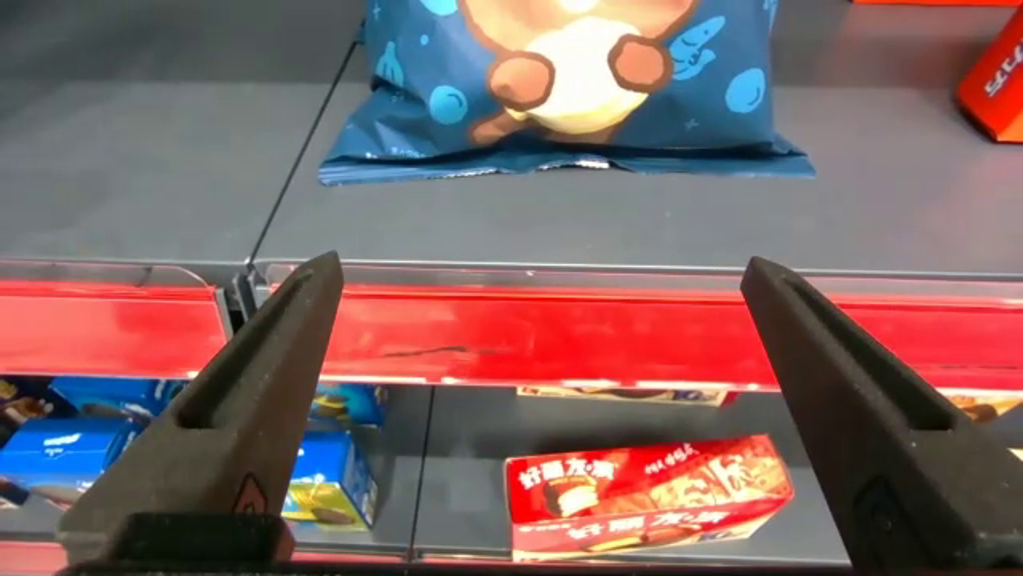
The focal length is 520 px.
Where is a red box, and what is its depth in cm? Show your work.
Position in the image: (648, 496)
Edges: (508, 510), (791, 483)
Size in pixels = sqrt((791 - 508)**2 + (510 - 483)**2) = 284 px
Physical size ~ 23.3 cm
Depth = focal length * physical size / size in pixels = 520 * 23.3 / 284 = 42.7 cm
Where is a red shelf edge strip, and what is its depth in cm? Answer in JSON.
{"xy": [512, 328], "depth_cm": 19.6}
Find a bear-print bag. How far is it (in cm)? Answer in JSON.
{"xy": [560, 80], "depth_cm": 17.7}
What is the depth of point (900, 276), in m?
0.181
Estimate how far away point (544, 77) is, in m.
0.176
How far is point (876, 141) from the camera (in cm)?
22.8
